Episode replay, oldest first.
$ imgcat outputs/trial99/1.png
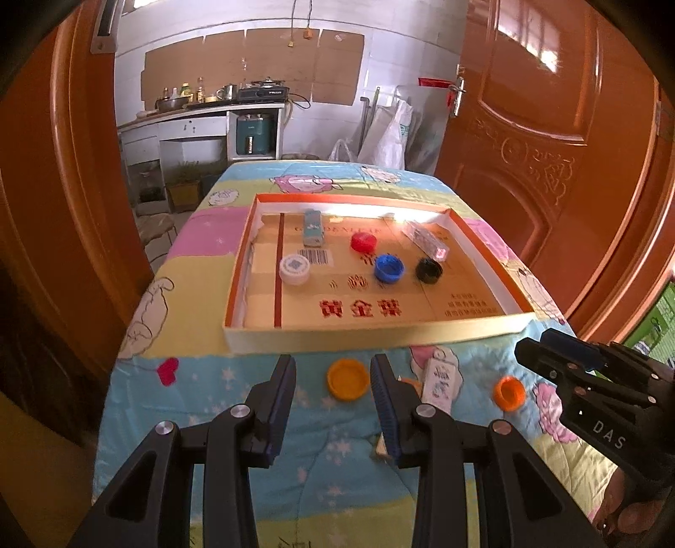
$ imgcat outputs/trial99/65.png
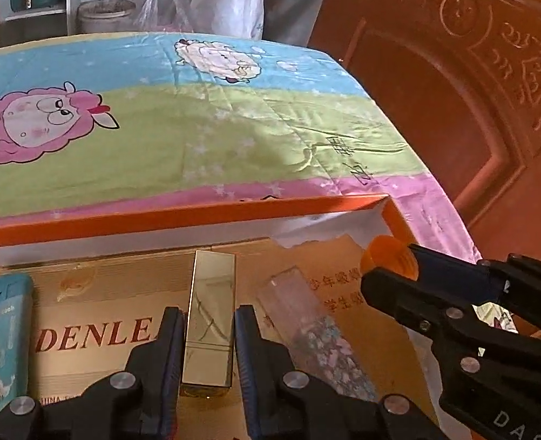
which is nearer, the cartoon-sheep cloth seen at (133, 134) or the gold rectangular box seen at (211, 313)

The gold rectangular box.

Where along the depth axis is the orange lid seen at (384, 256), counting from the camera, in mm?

155 millimetres.

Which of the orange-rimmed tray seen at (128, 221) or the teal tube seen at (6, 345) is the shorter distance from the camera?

The teal tube.

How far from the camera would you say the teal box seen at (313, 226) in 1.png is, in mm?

297 millimetres.

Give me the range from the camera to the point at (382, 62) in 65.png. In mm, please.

643 millimetres.

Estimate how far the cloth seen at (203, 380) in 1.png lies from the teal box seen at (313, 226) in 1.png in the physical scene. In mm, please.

207 millimetres.

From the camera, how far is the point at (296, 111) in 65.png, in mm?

302 millimetres.

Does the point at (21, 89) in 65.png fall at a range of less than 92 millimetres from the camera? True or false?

False.

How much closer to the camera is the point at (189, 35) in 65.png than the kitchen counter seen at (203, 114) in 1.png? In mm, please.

785 millimetres.

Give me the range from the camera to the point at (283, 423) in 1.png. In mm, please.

84 millimetres.

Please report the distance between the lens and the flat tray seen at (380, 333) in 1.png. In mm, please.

189 millimetres.

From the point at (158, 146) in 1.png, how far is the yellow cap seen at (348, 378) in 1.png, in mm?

1878 millimetres.

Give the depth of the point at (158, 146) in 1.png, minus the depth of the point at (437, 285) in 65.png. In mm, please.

1049 millimetres.

